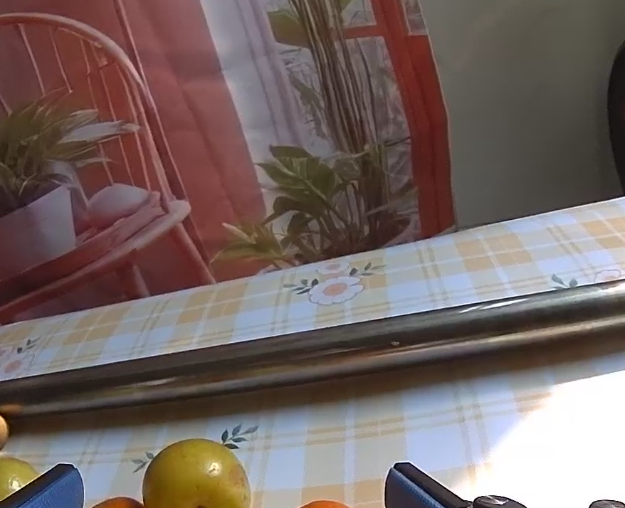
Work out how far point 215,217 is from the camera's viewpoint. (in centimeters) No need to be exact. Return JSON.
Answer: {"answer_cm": 77}
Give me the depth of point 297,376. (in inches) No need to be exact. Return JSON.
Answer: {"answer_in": 11}
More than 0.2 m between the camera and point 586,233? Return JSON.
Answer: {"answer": true}
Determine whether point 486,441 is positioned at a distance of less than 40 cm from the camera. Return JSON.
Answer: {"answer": true}
